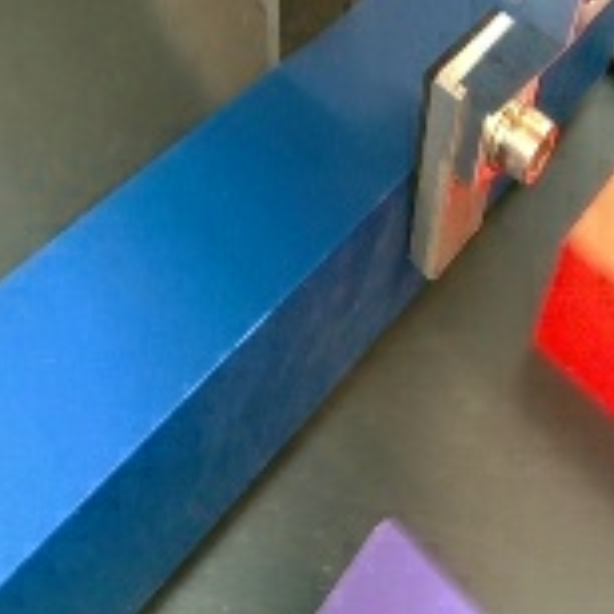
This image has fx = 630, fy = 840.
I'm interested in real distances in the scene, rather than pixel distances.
A straight line from the point at x=97, y=496 to the point at x=392, y=229 would be 78 millimetres long.
A straight line from the point at x=388, y=556 to the point at x=336, y=360 would be 61 millimetres long.
A straight line from the point at x=504, y=608 to the point at x=420, y=520 would be 22 millimetres long.
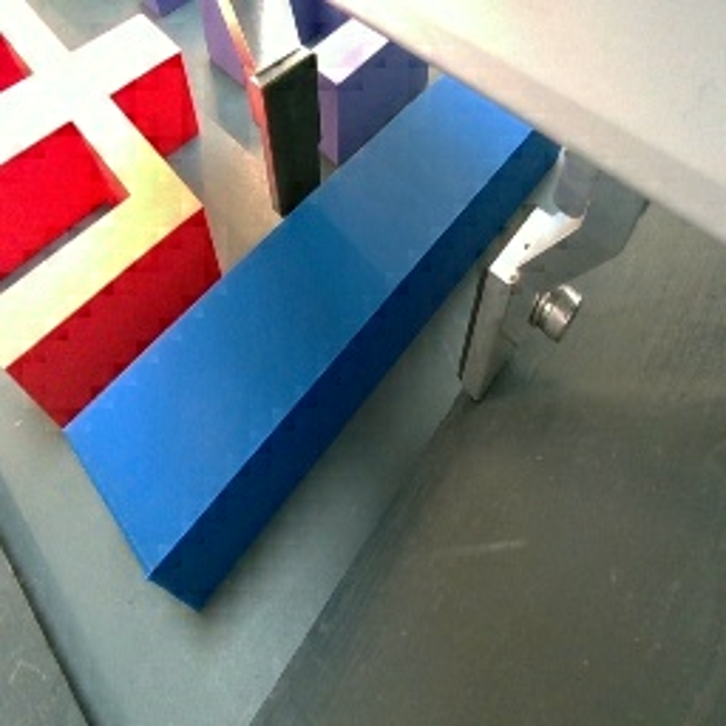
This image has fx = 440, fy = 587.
A straight line from the point at x=287, y=472 to the point at x=140, y=126 would be 133 millimetres long.
A straight line from the point at x=506, y=571 to the point at x=483, y=429 would be 39 millimetres long.
A straight line from the point at x=160, y=483 to the point at x=458, y=106 would be 133 millimetres long.
